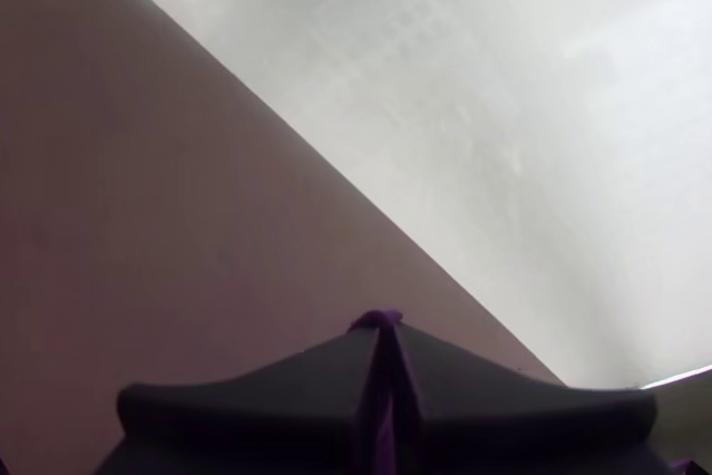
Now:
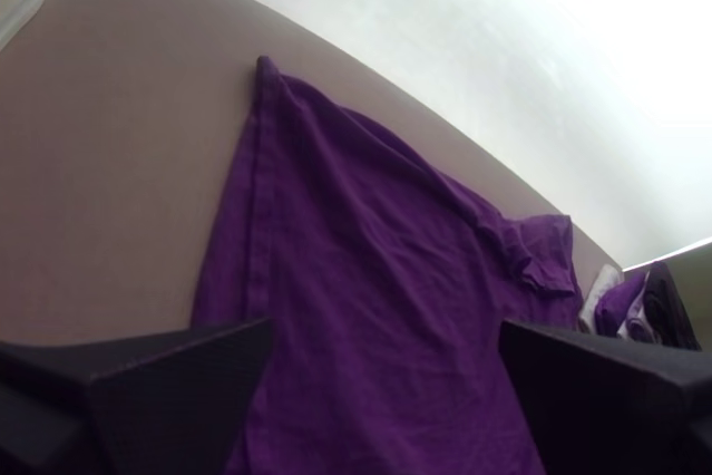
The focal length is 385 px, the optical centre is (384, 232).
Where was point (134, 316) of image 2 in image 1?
out of view
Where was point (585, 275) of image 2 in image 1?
hidden
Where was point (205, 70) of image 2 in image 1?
[142, 210]
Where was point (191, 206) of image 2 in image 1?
hidden
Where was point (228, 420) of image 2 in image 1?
on the gripper
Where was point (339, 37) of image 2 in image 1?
[339, 141]
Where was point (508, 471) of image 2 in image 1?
out of view
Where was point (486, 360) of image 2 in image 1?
out of view
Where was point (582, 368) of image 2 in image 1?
on the gripper
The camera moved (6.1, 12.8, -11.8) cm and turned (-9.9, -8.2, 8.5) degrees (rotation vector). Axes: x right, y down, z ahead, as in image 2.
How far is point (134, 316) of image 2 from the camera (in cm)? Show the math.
Same point in image 1: out of view, so can't triangulate
Depth by eye ≈ 22.3 cm
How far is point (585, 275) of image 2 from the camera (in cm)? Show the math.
Same point in image 1: hidden, so can't triangulate
Depth by eye ≈ 67.9 cm
